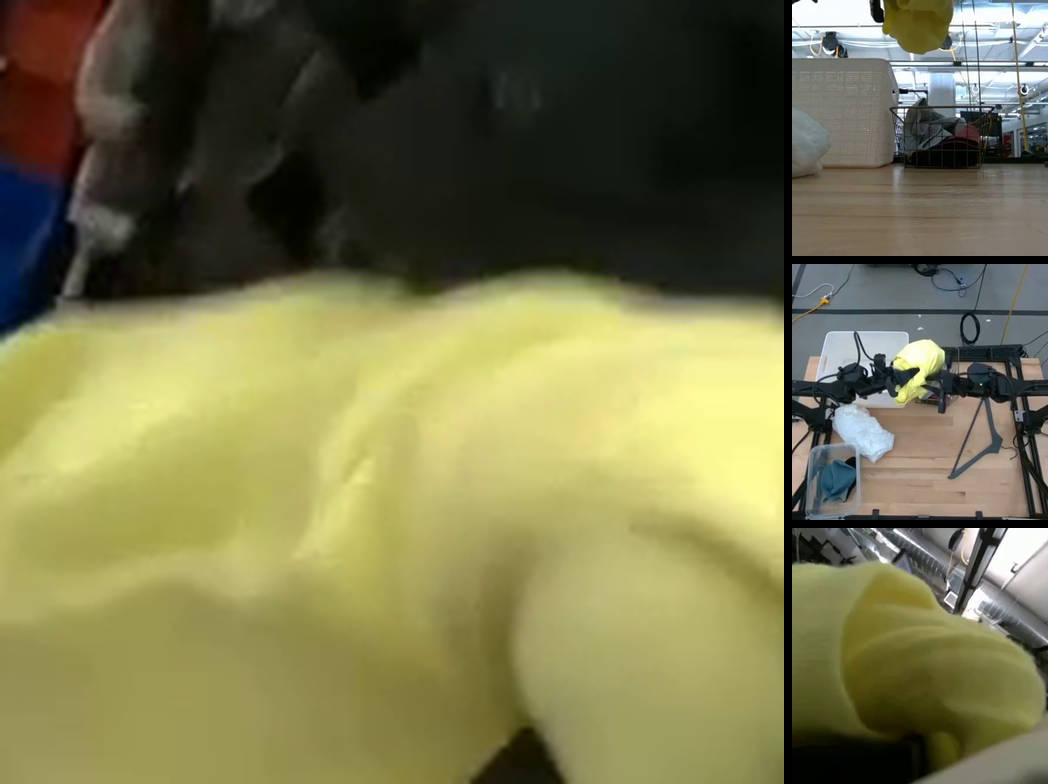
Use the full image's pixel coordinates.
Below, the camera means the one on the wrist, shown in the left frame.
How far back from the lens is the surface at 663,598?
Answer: I'd estimate 8.2 centimeters.
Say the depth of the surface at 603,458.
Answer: Maybe 8.7 centimeters.
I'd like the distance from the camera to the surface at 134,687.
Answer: Close to 11.4 centimeters.
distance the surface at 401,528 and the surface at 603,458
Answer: Estimated: 1.7 centimeters.
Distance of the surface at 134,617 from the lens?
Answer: It's roughly 11.4 centimeters from the lens.
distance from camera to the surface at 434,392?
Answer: About 10.4 centimeters.
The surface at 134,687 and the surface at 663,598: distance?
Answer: roughly 4.8 centimeters
